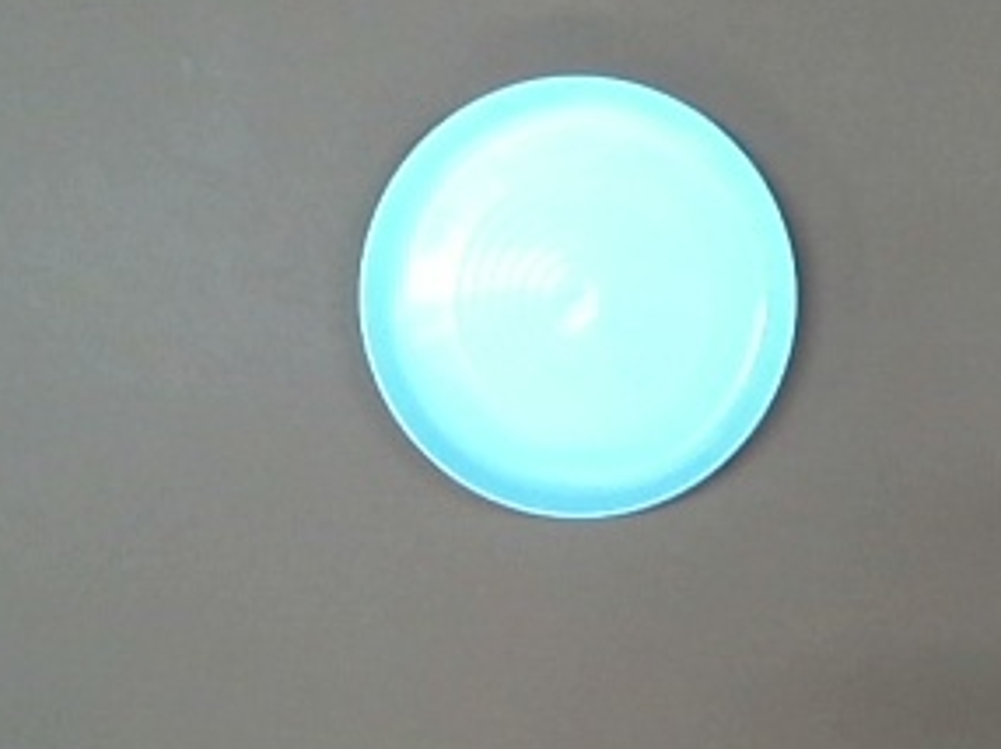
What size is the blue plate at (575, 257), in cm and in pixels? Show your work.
True span ≈ 18.5 cm
Edges: (579, 78), (579, 516)
Apparent span = 516 − 78 = 438 px
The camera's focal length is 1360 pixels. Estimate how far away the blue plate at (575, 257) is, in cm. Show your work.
Depth = focal length × true span ÷ apparent span = 1360 × 18.5 ÷ 438 = 57.4 cm
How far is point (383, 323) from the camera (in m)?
0.584
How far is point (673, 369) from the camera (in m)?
0.590
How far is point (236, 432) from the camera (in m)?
0.604
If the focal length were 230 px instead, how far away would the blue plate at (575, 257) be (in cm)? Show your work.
Depth = focal length × true span ÷ apparent span = 230 × 18.5 ÷ 438 = 9.7 cm
